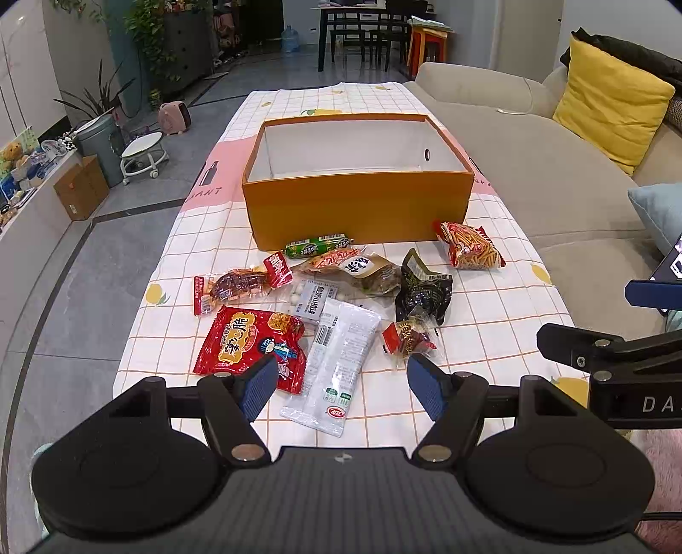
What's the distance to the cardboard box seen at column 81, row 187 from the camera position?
~1.141 m.

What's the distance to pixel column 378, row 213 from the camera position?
~0.402 m.

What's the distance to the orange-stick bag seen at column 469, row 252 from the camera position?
~0.373 m.

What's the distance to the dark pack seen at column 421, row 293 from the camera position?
~0.350 m.

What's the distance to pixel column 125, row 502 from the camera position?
~0.037 m.

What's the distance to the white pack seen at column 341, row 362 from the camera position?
~0.310 m.

